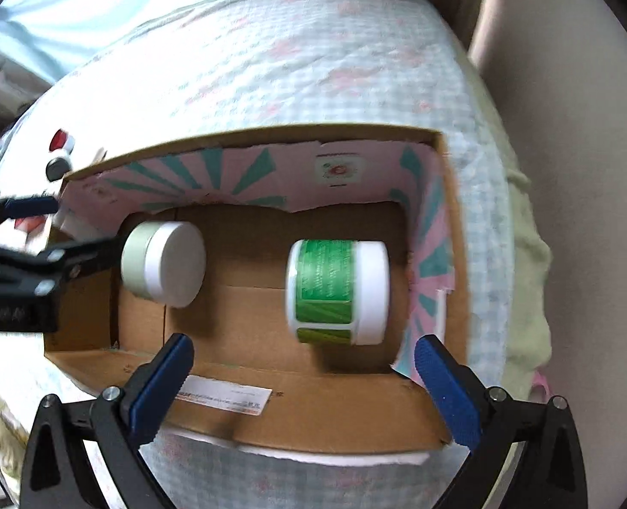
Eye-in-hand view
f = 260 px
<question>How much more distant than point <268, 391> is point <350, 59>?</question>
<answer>roughly 105 millimeters</answer>
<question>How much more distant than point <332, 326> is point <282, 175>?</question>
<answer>roughly 28 millimeters</answer>
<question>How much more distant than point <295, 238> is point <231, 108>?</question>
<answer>roughly 40 millimeters</answer>
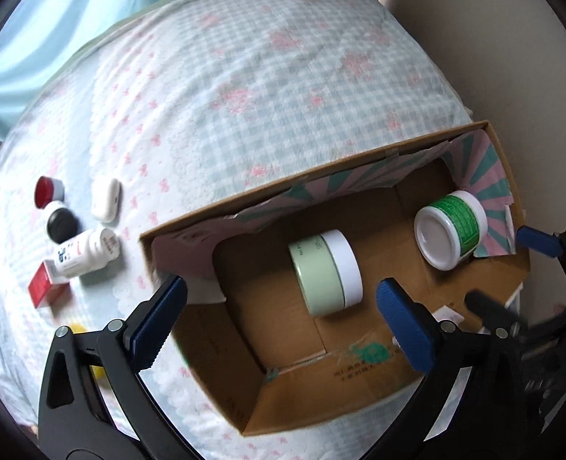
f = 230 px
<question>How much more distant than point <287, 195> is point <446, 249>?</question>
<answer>roughly 25 millimeters</answer>
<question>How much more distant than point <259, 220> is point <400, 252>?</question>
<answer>roughly 42 millimeters</answer>
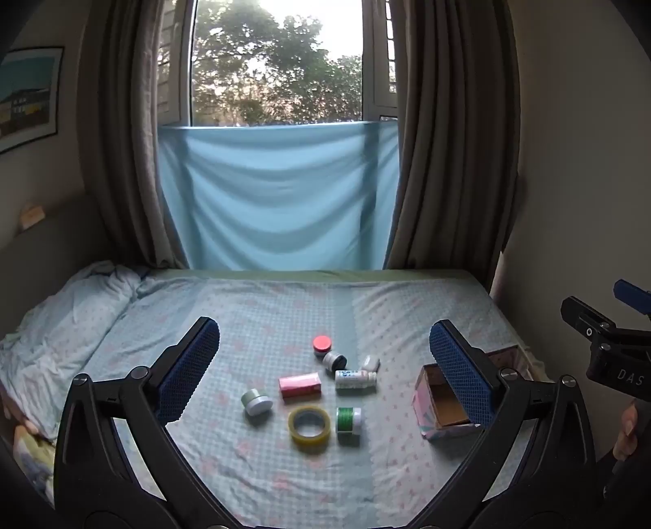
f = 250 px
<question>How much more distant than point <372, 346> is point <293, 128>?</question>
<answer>roughly 317 millimeters</answer>
